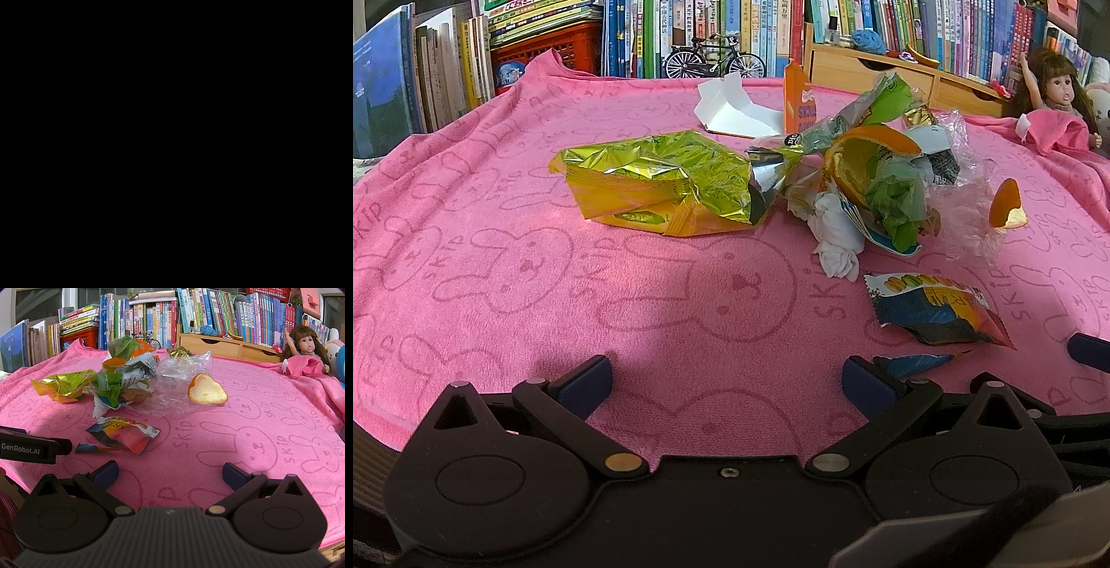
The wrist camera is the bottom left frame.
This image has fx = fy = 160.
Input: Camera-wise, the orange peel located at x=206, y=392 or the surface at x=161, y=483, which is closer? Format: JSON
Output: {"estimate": "surface at x=161, y=483"}
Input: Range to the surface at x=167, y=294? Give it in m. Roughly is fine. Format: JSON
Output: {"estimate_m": 0.49}
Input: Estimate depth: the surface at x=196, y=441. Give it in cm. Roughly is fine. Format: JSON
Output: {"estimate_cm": 18}
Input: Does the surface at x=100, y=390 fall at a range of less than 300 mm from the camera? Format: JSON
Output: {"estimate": true}
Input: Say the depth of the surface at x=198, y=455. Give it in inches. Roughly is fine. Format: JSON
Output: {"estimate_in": 7}
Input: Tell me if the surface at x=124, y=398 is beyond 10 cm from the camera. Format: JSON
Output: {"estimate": true}
